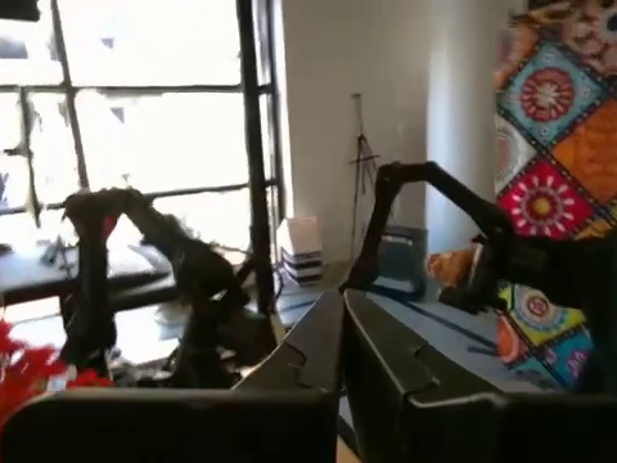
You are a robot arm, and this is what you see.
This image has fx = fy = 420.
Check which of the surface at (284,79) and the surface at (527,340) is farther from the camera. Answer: the surface at (284,79)
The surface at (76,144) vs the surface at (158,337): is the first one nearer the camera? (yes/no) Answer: no
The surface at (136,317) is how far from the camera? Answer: 3.7 ft
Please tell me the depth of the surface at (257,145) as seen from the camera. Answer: 2.6 ft
